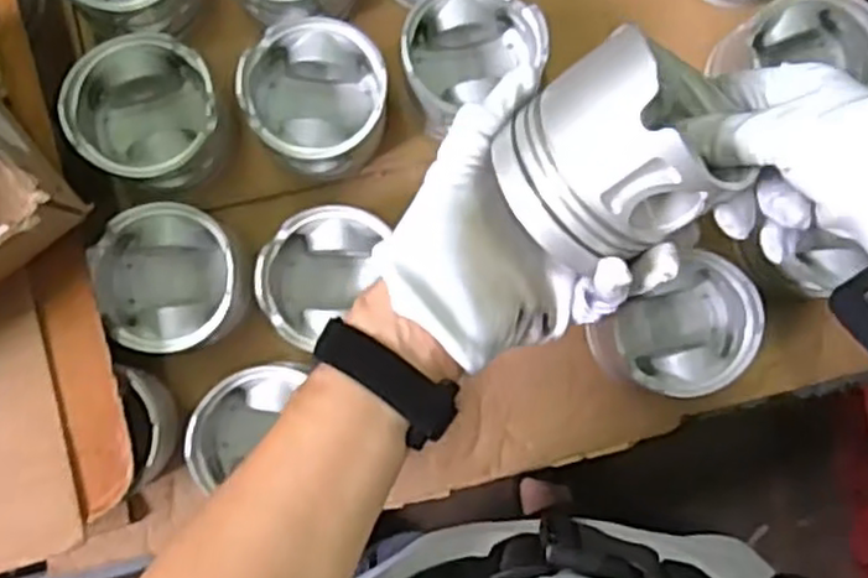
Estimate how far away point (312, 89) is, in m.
0.551
